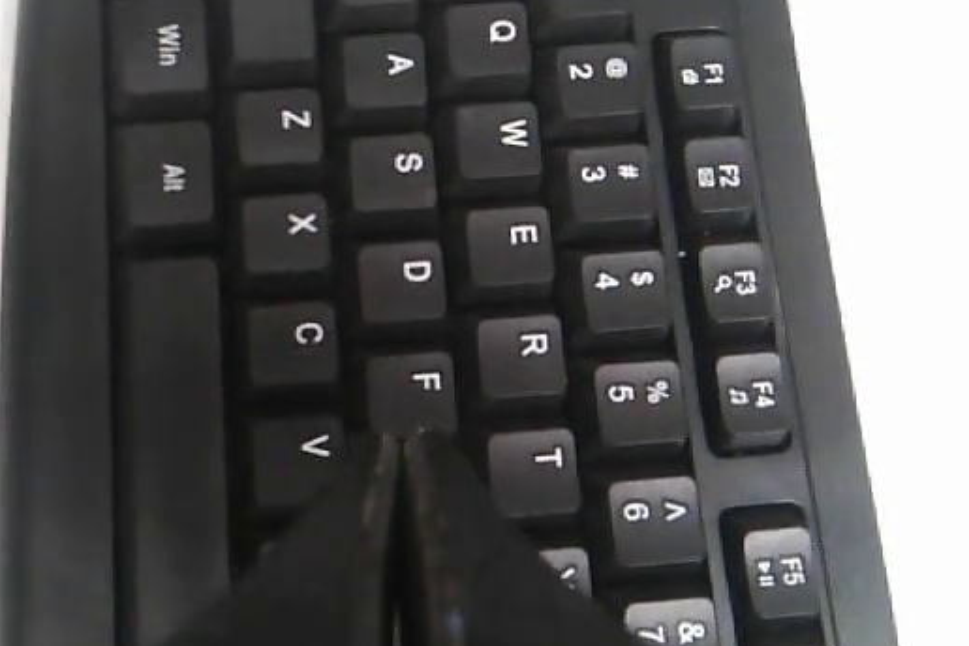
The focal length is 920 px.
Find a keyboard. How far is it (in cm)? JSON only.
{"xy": [385, 153], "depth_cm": 16.2}
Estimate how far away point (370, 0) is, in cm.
16.6
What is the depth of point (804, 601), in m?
0.150
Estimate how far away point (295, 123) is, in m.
0.162
